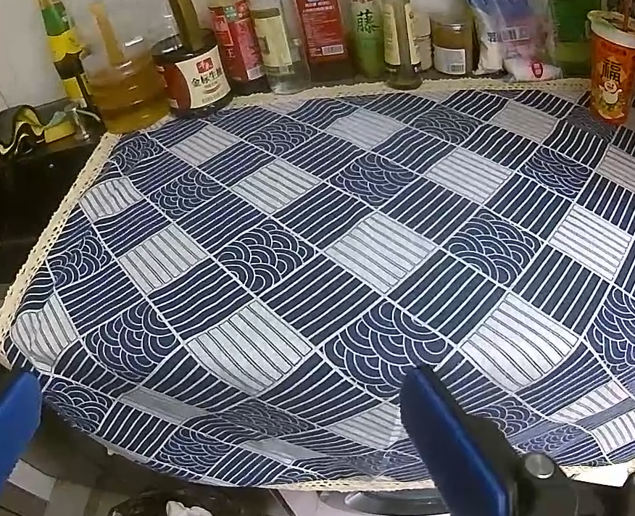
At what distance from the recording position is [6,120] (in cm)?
65.2

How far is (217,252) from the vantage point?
0.418 m

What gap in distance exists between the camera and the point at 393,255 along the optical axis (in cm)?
39.0

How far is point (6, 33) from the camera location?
59.6 centimetres

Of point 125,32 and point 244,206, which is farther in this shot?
point 125,32

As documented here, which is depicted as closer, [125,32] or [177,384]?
[177,384]

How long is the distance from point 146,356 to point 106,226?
0.656ft

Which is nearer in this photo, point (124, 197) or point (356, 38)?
point (124, 197)

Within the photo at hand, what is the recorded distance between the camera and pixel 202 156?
0.546 metres

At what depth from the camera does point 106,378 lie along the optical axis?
1.203ft

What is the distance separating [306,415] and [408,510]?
49.2 cm

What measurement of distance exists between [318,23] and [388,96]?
0.474 ft

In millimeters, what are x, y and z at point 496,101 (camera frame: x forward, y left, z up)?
(548, -252, 205)

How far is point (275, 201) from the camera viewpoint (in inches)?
18.09

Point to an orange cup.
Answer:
(615,67)

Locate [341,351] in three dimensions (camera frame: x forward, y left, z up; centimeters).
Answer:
(32.7, -1.9, -6.9)

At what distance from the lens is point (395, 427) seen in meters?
0.370

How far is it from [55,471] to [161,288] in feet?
3.462
